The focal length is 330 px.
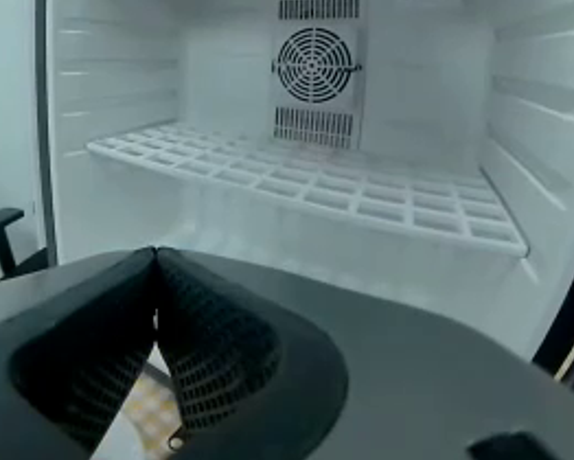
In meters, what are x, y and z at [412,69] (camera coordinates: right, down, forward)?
(0.135, -0.147, 0.317)

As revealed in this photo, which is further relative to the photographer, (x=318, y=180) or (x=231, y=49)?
(x=231, y=49)

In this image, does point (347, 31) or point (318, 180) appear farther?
point (347, 31)

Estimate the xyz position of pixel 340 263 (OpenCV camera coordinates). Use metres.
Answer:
(0.063, 0.040, 0.429)

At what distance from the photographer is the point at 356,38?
315mm

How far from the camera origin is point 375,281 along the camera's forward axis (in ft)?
1.39

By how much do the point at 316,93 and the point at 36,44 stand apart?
0.30 m

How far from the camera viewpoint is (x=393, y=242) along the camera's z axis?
1.312ft

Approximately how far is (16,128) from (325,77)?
4.854ft

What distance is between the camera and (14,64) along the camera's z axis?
96.9cm

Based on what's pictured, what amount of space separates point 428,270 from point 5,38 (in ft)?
5.25

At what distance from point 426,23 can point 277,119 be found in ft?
0.62

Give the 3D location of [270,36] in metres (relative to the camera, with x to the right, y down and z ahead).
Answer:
(-0.007, -0.213, 0.338)

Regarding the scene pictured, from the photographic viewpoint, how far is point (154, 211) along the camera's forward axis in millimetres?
420

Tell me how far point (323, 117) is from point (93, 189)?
0.861 feet

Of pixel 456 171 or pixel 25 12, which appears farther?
pixel 25 12

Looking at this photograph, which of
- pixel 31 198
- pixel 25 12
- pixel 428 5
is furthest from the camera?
pixel 31 198

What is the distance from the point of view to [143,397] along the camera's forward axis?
12.90 inches

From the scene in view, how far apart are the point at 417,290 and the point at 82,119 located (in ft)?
1.32

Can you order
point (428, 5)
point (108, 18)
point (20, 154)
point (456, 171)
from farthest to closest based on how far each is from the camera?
point (20, 154)
point (456, 171)
point (428, 5)
point (108, 18)

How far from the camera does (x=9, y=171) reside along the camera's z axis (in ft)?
3.83

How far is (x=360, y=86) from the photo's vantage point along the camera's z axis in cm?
33.8

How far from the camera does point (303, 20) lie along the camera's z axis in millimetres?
321
